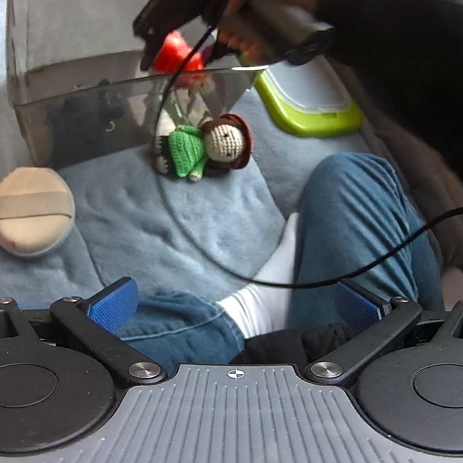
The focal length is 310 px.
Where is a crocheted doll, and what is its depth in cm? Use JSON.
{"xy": [192, 152], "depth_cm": 39.7}
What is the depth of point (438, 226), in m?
0.549
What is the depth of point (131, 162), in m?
0.390
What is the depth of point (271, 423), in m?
0.044
